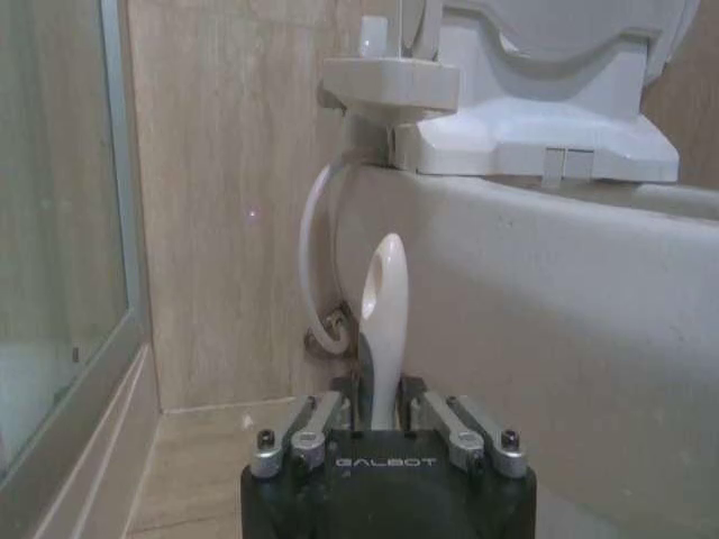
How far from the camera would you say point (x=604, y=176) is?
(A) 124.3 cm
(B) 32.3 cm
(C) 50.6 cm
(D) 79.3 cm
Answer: (C) 50.6 cm
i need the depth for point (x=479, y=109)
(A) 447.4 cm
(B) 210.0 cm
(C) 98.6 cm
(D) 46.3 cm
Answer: (D) 46.3 cm
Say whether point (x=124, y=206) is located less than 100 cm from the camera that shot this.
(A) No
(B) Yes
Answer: (B) Yes
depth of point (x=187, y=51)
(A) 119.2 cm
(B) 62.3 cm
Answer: (B) 62.3 cm
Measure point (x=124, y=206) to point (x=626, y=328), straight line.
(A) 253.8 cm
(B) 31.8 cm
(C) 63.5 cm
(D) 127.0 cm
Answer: (C) 63.5 cm
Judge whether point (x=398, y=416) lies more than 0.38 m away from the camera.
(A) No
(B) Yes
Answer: (A) No
